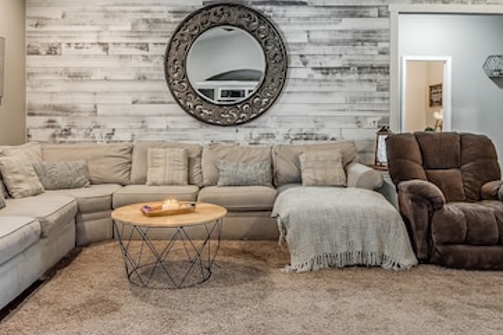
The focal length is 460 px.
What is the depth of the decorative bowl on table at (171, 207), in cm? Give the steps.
Edges: (140, 211), (195, 203)
True span ≈ 36.9 cm
Span in pixels = √((195 − 140)² + (211 − 203)²) = 56 px
Distance from the camera = focal length × true span ÷ span in pixels = 460 × 36.9 ÷ 56 = 303.1 cm
